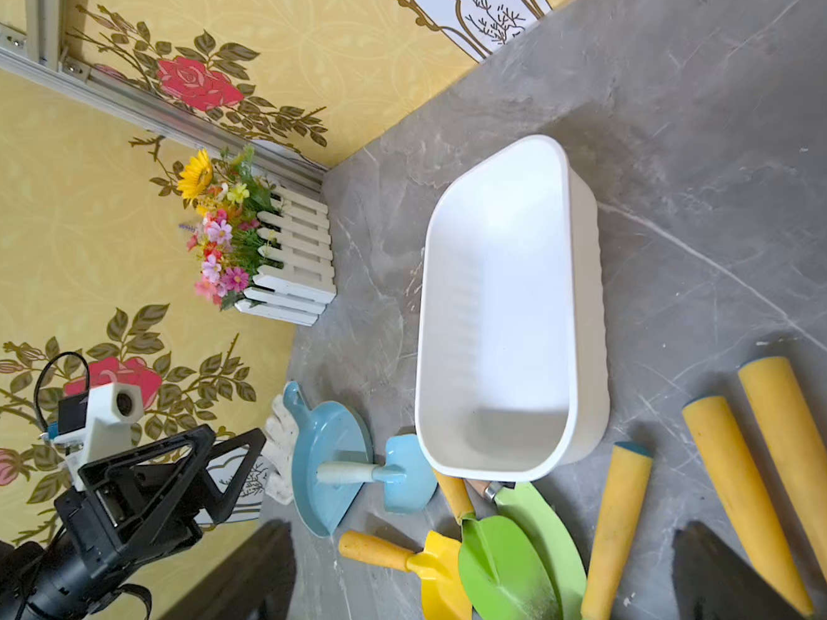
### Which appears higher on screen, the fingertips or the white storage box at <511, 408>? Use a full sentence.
The white storage box at <511, 408> is higher in the image.

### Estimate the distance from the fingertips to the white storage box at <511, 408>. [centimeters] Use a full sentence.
From the fingertips, the distance to the white storage box at <511, 408> comes to 27.5 centimeters.

